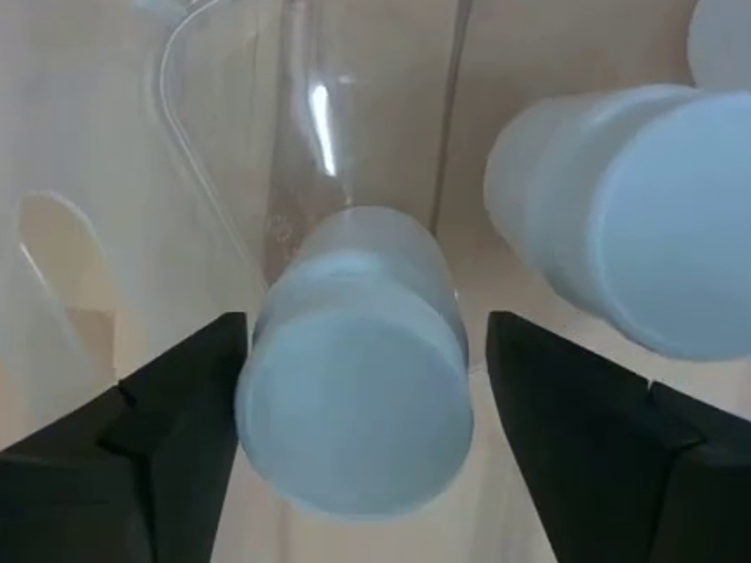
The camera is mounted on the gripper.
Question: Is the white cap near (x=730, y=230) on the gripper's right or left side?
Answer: Hmm, right.

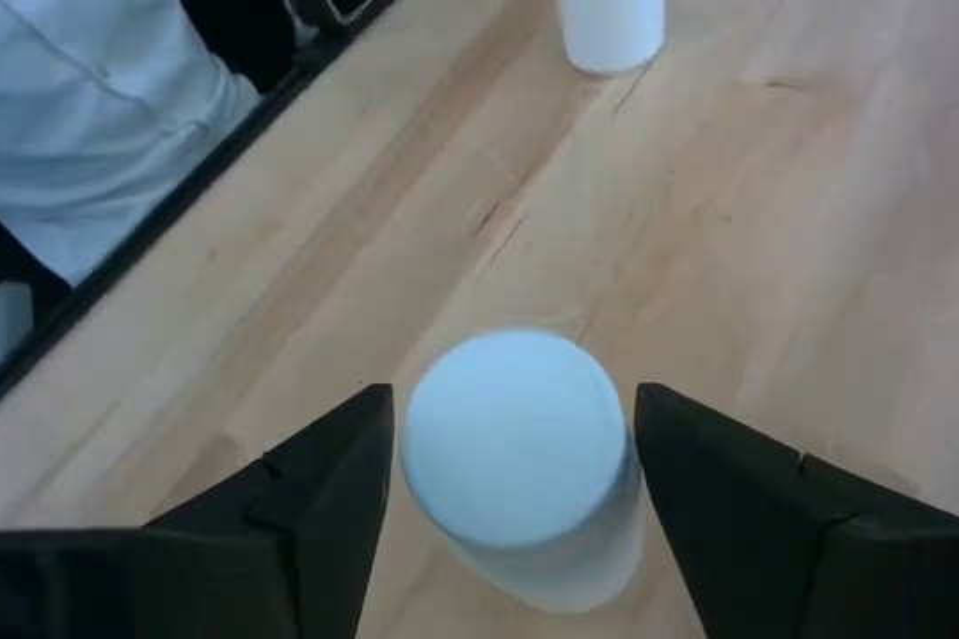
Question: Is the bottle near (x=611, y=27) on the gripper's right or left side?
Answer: Hmm, right.

